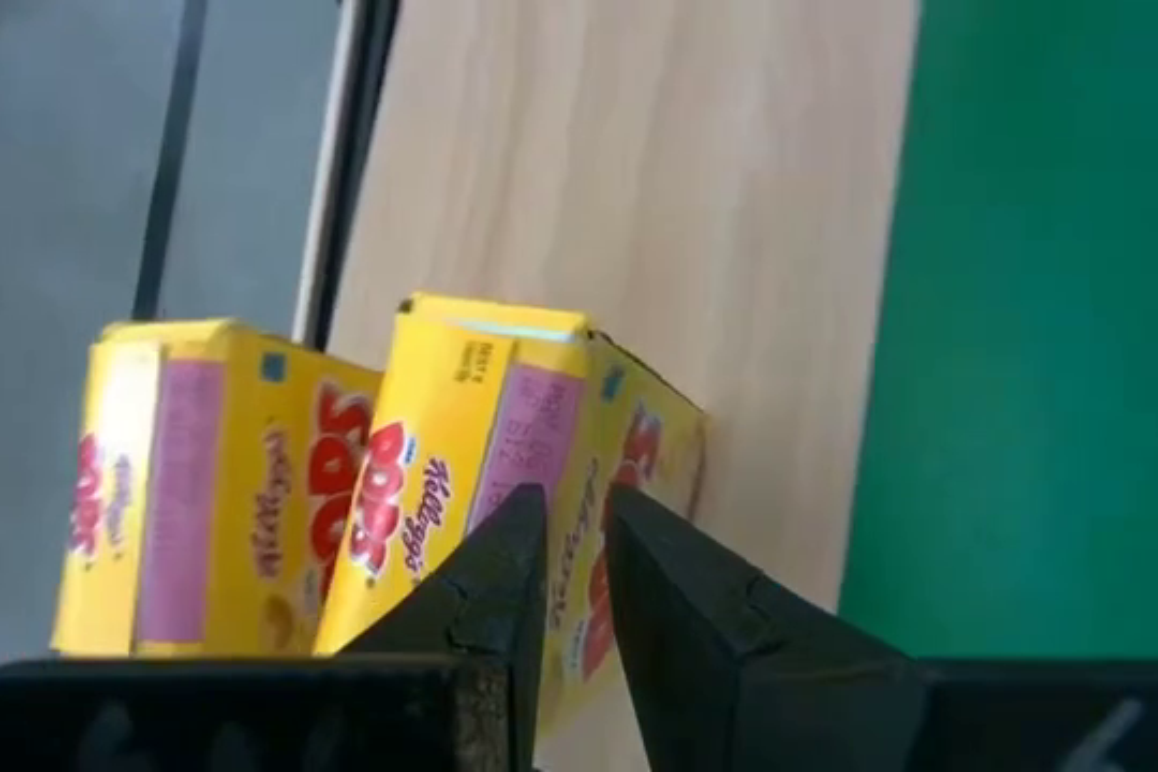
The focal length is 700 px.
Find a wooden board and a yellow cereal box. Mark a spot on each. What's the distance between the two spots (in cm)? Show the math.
Wooden board: at (631, 164), depth ≈ 24.5 cm
Yellow cereal box: at (221, 442), depth ≈ 14.0 cm
Gap in the image plane ≈ 13.6 cm
Depth gap = 24.5 − 14.0 = 10.5 cm
Distance = √(gap in the image plane² + depth gap²) = √(13.6² + 10.5²) = 17.2 cm
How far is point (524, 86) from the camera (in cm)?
26.5
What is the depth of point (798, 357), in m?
0.22
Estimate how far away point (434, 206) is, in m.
0.27
